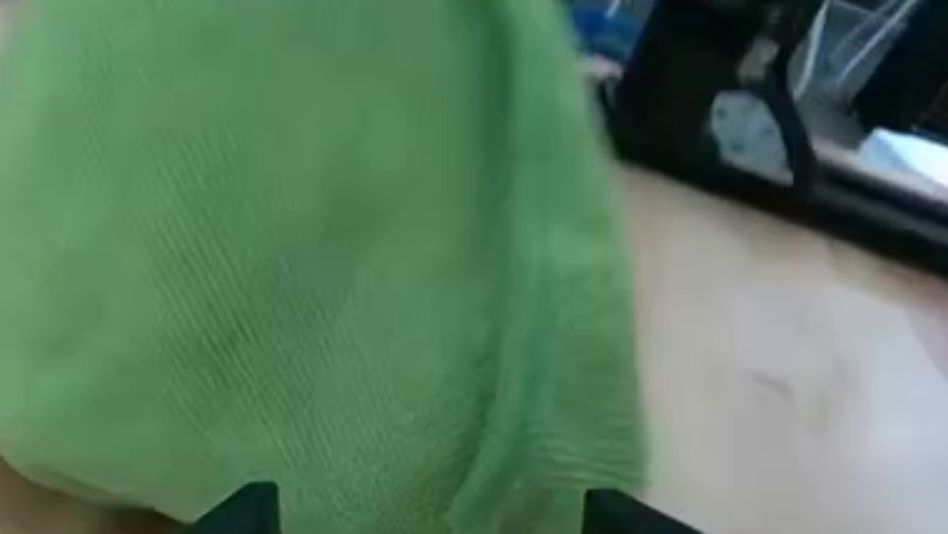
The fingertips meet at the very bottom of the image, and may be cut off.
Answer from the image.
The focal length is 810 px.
Input: How big is the sideways gap from the hand to the towel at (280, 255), and which way, in centimetres? Format: JSON Positive means right.
Output: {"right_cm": -2.5}
Input: i need the depth for the towel
Answer in centimetres. Format: JSON
Output: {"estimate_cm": 14.9}
